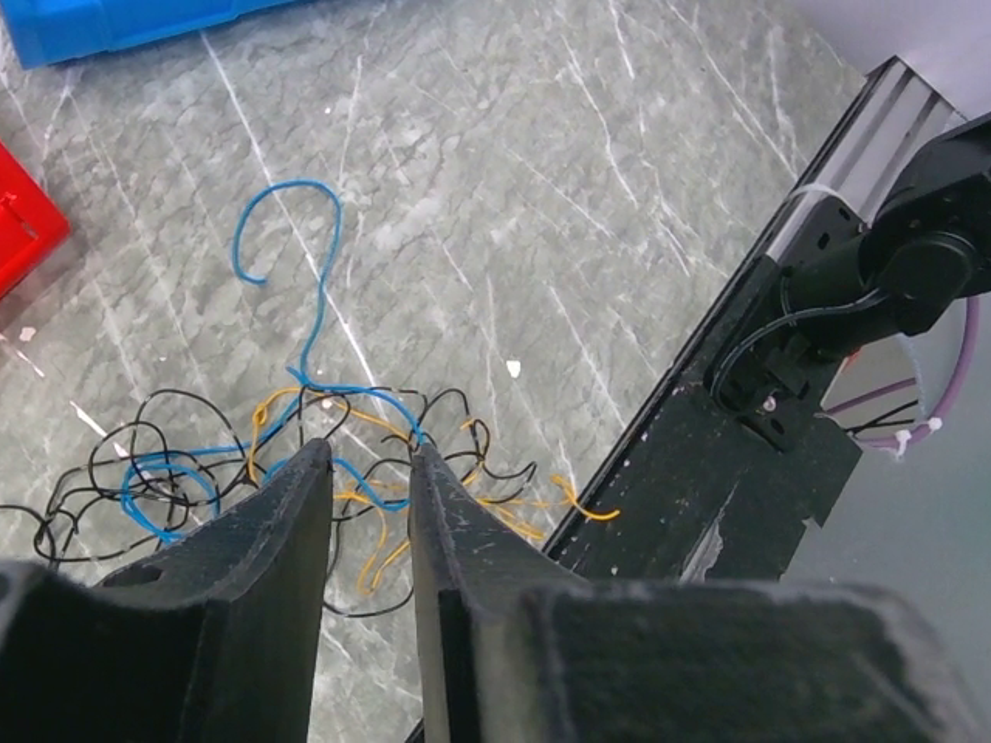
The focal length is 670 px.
The black rail at (736, 466), left of the hand or right of it? Tell me briefly.
Answer:
Easy: right.
In the approach direction, what's the distance between the fingertips and the black rail at (736, 466) in cm? Tell me briefly.
Answer:
12.7 cm from the fingertips.
